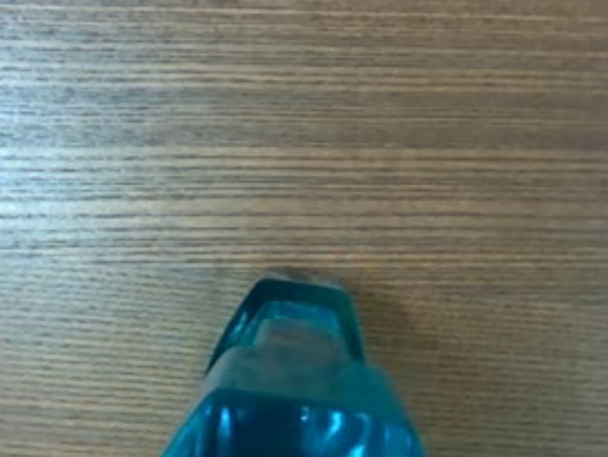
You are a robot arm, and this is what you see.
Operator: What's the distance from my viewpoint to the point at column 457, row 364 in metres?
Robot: 0.196
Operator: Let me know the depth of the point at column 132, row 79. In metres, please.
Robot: 0.193
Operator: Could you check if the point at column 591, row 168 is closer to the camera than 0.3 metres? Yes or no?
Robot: yes
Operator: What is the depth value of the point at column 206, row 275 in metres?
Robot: 0.194
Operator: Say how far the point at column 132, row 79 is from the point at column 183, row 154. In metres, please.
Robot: 0.023
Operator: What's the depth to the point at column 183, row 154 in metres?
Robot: 0.193
